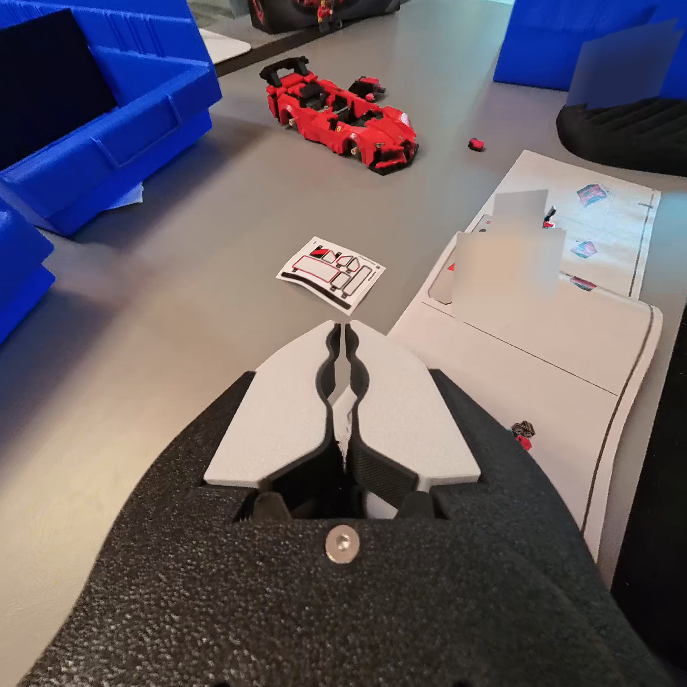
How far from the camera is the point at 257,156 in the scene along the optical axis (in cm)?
29.6

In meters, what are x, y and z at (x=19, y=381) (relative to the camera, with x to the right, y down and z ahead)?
(-0.191, 0.022, 0.170)

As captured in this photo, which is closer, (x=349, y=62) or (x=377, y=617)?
(x=377, y=617)

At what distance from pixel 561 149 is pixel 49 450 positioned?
48.8cm

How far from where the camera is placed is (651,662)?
0.041m

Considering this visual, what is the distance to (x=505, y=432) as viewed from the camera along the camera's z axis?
0.243 ft

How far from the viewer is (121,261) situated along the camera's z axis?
0.220 metres

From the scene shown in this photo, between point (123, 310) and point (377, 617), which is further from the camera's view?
point (123, 310)

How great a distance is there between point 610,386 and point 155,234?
327 millimetres

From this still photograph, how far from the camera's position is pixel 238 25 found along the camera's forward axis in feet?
1.680

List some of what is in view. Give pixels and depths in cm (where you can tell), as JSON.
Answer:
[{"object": "car", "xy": [340, 117]}, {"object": "table", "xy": [193, 230], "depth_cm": 23.9}]

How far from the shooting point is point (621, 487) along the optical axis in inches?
5.59

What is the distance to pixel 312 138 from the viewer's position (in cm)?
30.5

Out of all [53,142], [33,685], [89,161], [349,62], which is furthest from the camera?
[349,62]

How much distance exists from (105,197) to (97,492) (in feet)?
0.733

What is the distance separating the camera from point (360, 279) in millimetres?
211

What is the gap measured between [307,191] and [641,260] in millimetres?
275

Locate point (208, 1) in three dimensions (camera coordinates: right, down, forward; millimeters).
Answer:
(-1371, -3483, 2933)
